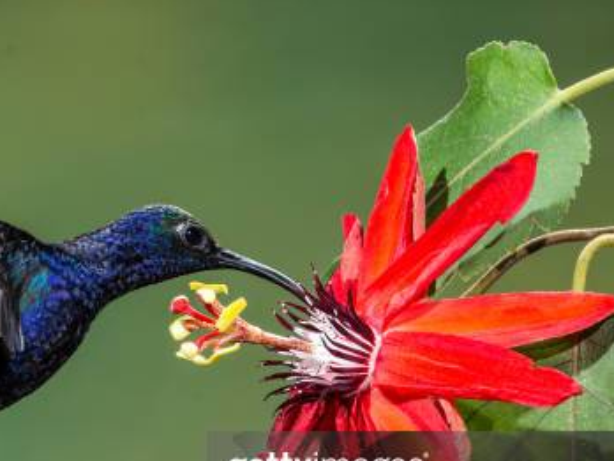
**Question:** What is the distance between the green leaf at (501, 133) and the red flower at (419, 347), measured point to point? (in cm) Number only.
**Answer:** 6.8

